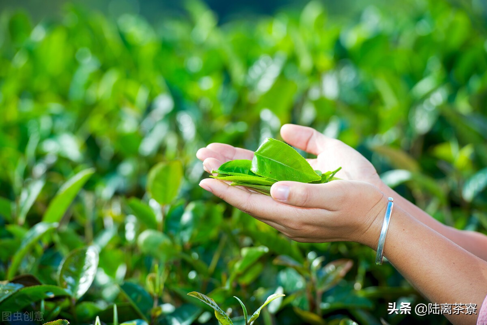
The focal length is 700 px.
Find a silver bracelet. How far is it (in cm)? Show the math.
Position in the image: (384, 232)
Endpoints: (377, 264), (391, 197)
Size in pixels = sqrt((391 - 377)^2 + (264 - 197)^2) = 68 px
Actual size: about 6.3 cm
Distance = focal length * actual size / size in pixels = 700 * 6.3 / 68 = 64.9 cm
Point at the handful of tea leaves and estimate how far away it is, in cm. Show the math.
Position in the image: (271, 168)
Endpoints: (212, 171), (340, 167)
Size in pixels = sqrt((340 - 212)^2 + (171 - 167)^2) = 128 px
Actual size: about 11.7 cm
Distance = focal length * actual size / size in pixels = 700 * 11.7 / 128 = 64.0 cm
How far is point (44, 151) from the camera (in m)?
0.92
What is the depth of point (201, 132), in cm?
90.4
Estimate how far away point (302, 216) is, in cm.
61.6
